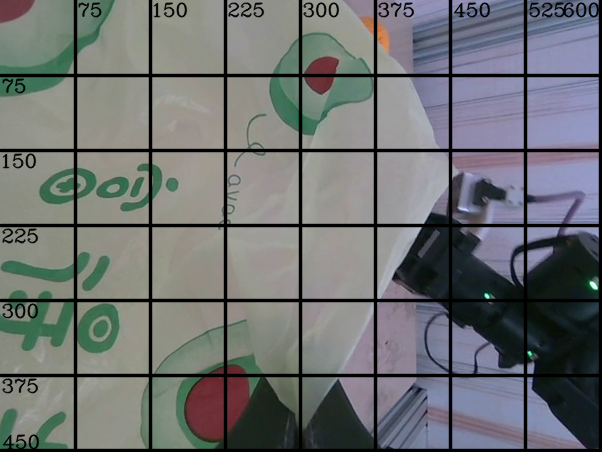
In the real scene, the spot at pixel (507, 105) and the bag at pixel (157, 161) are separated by 0.69 m, point to point.
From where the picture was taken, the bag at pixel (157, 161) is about 0.29 m away.
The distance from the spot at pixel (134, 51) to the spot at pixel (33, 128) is 0.09 m.
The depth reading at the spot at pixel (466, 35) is 0.75 m.
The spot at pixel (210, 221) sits 0.30 m from the camera.
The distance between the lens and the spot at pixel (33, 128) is 0.22 m.
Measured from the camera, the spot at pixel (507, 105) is 0.74 m away.
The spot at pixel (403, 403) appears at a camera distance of 0.74 m.
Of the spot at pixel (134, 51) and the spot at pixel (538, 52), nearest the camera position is the spot at pixel (134, 51).
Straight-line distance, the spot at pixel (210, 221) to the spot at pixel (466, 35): 0.70 m.
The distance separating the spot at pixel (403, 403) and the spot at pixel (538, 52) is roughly 0.69 m.
